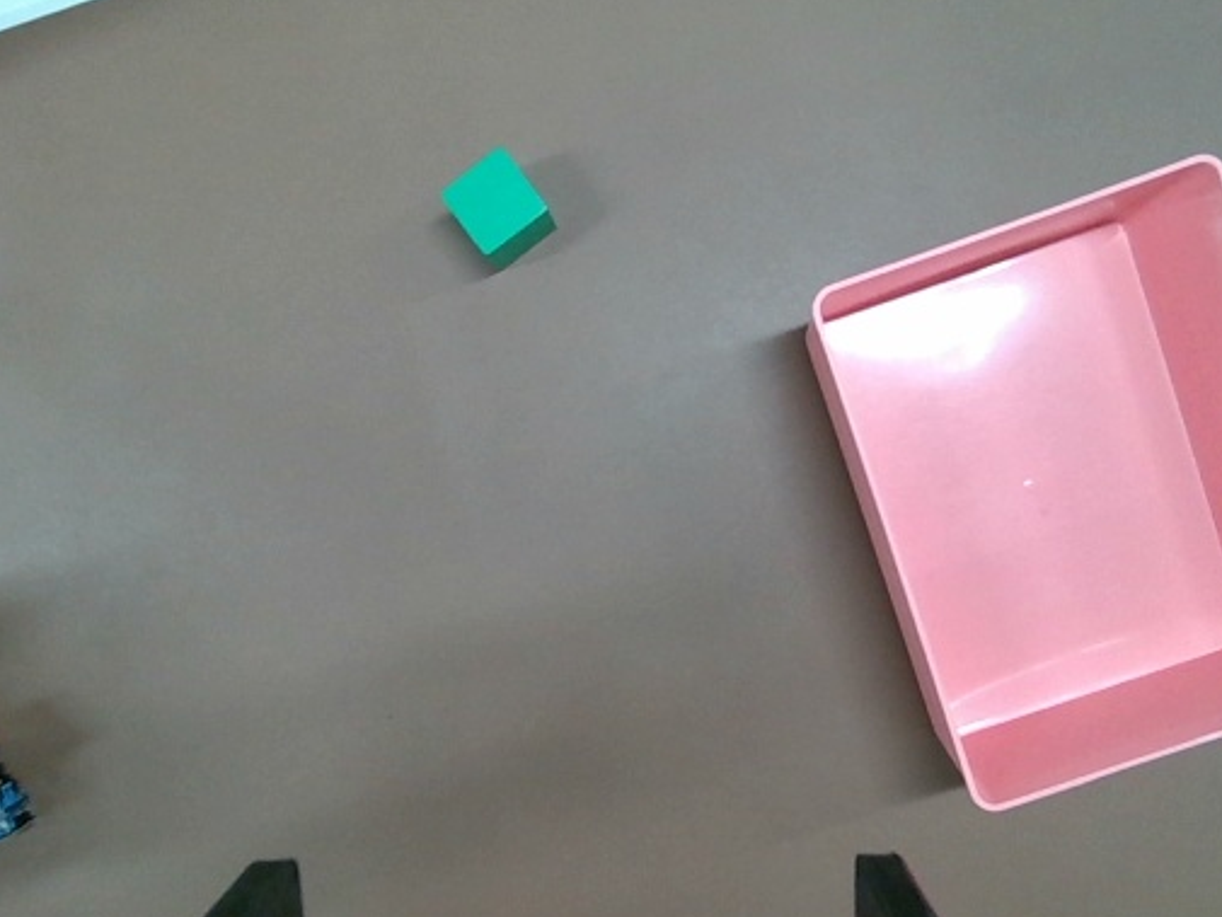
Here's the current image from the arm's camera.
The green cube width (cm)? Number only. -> 4.7
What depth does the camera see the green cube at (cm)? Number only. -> 56.9
